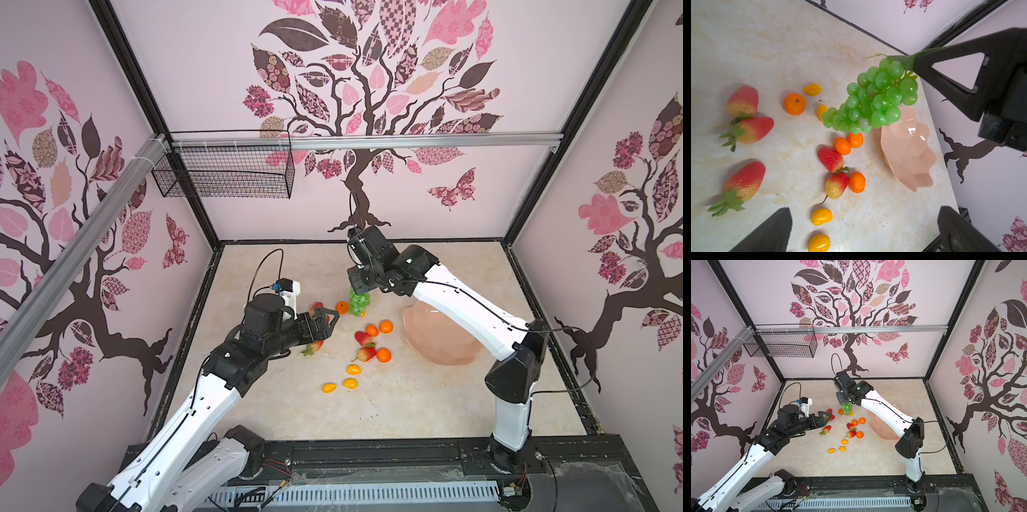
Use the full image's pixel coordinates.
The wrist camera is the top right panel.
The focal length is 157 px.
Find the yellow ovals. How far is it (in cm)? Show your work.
Pixel: (821, 216)
Endpoints: (811, 220), (831, 213)
Apparent size = √((831 − 811)² + (220 − 213)²) = 21 px
Real size ≈ 3.7 cm
Depth = focal length × real size ÷ apparent size = 157 × 3.7 ÷ 21 = 27.7 cm
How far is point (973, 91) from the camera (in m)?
0.136
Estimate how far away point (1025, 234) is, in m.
0.570
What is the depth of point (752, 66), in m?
0.301
